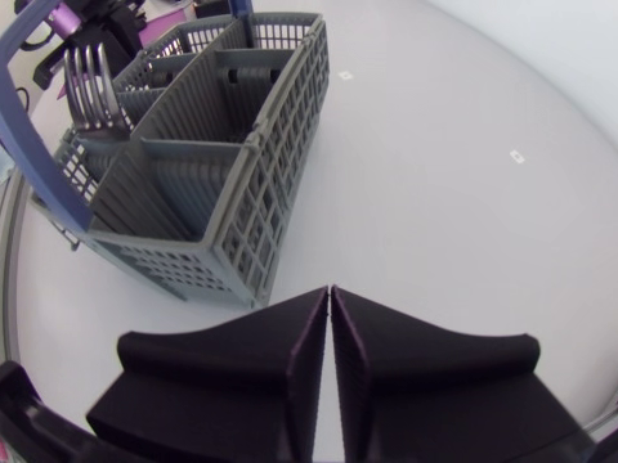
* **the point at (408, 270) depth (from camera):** 21.2cm
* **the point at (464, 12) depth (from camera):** 43.9cm
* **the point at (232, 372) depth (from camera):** 3.9cm
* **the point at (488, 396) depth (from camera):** 3.4cm
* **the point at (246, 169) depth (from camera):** 12.4cm
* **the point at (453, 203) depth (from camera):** 23.6cm
